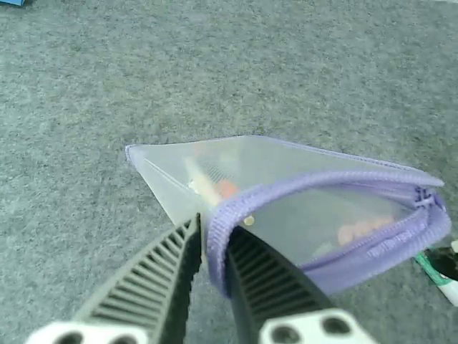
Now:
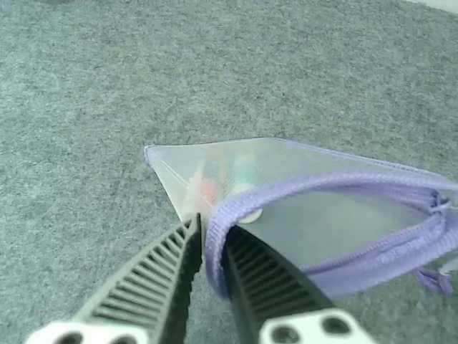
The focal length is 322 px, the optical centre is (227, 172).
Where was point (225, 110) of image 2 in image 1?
[202, 110]
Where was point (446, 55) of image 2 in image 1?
[416, 40]
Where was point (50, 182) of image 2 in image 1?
[28, 196]
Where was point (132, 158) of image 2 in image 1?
[111, 165]
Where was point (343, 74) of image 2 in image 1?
[316, 66]
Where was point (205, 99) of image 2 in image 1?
[181, 101]
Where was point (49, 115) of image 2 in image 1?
[22, 128]
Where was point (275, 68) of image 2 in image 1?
[249, 64]
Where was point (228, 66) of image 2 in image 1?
[202, 65]
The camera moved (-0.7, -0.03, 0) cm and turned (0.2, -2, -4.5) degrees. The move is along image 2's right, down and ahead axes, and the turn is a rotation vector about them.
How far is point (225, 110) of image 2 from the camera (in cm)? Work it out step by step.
In image 1: (202, 110)
Lens distortion: small
With the camera's turn undone = (202, 110) rotated by (-0.2, 2, 4.5) degrees = (218, 110)
Shift in x = 218 - 225 = -7 px, too small to triangulate
Estimated depth ~ 34.0 cm
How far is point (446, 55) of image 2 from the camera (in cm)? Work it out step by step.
In image 1: (416, 40)
Lens distortion: small
With the camera's turn undone = (416, 40) rotated by (-0.2, 2, 4.5) degrees = (441, 54)
Shift in x = 441 - 446 = -5 px, too small to triangulate
Estimated depth ~ 42.1 cm
